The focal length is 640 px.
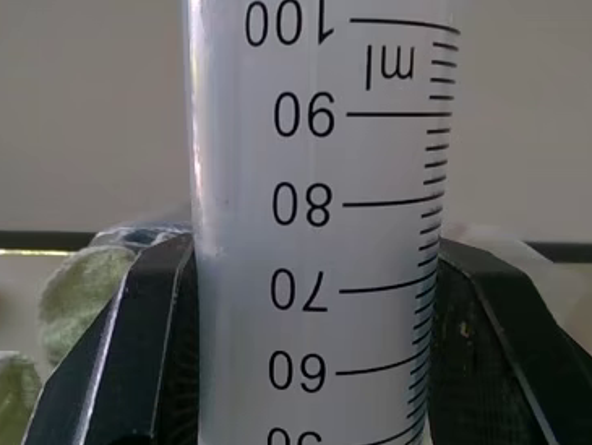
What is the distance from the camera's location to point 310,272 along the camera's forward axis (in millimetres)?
77

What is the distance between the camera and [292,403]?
8.1cm

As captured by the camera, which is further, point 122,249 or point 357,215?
point 122,249

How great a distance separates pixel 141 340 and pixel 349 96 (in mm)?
35

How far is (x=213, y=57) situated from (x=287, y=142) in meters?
0.01

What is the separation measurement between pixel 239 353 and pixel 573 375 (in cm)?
3.7

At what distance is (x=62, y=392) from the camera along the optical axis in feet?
0.20

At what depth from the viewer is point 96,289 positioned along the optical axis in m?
0.45

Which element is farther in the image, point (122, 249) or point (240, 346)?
point (122, 249)

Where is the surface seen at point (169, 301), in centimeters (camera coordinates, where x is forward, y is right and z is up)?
(7.3, -1.5, -0.9)

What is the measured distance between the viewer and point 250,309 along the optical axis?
3.13 inches

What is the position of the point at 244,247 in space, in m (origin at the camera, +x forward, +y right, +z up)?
(0.078, -0.006, -0.003)

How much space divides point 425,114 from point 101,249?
428 millimetres

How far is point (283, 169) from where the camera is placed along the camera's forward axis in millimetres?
75

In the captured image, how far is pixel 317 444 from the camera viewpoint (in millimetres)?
82

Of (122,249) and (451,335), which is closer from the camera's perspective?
(451,335)

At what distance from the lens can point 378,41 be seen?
0.237 ft

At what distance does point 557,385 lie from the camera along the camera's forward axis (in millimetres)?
65

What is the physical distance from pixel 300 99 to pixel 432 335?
0.117 feet

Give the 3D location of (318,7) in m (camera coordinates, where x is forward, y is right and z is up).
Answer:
(0.070, 0.002, 0.023)

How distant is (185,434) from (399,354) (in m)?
0.03
